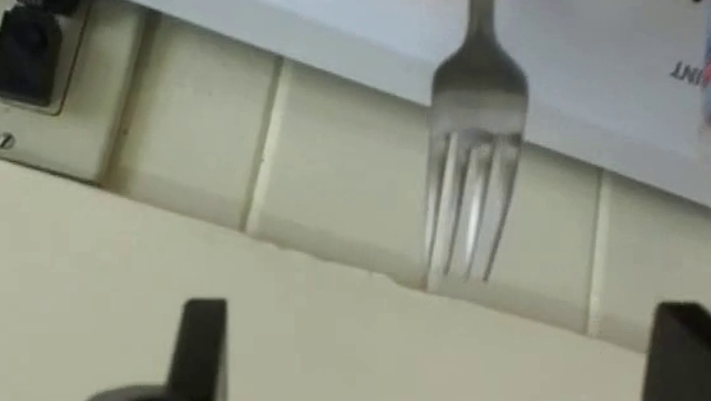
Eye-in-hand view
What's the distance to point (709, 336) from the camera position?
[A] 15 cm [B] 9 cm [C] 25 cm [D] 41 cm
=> A
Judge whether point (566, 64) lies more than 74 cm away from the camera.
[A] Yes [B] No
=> B
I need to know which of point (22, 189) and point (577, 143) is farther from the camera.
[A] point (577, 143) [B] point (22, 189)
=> A
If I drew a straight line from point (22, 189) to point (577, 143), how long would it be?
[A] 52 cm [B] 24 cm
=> B
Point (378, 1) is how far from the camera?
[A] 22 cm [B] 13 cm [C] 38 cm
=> C
